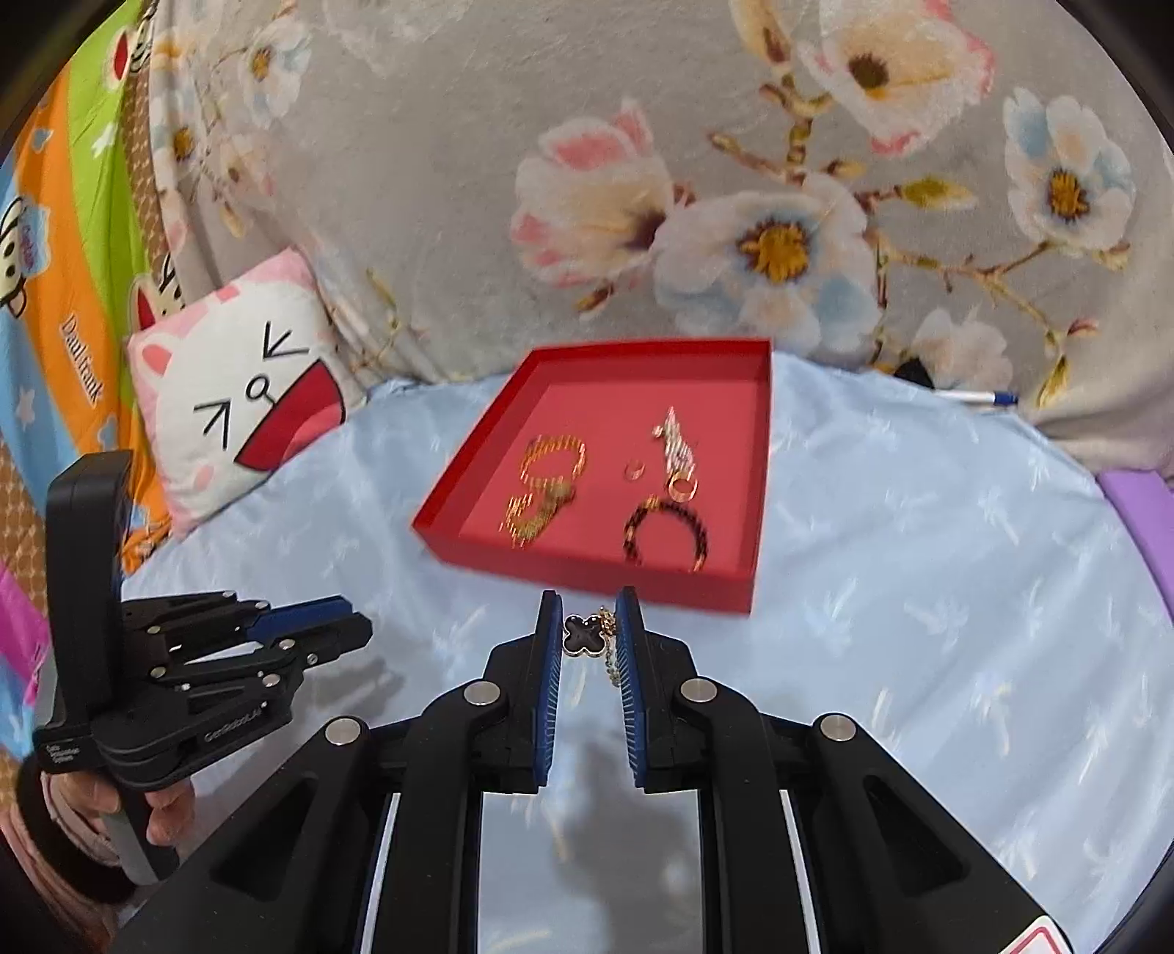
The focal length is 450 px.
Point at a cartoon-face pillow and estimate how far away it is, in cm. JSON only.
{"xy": [238, 379], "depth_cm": 46.7}
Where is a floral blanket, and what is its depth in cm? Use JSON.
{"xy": [882, 183], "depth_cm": 24.8}
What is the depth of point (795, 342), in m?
0.413
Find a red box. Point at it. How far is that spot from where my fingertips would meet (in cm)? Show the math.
Where the fingertips would meet: pixel (593, 618), depth ≈ 12.9 cm
Red box: pixel (605, 395), depth ≈ 44.6 cm
Forward = object depth − fingertip depth = 44.6 − 12.9 = 31.7 cm
Right of the fingertips ≈ 1.4 cm
Down from the fingertips ≈ -13.3 cm
Straight-line distance = √(forward² + right² + down²) = √(31.7² + 1.4² + (-13.3)²) = 34.4 cm
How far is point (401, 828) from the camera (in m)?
0.043
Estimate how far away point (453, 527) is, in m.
0.361
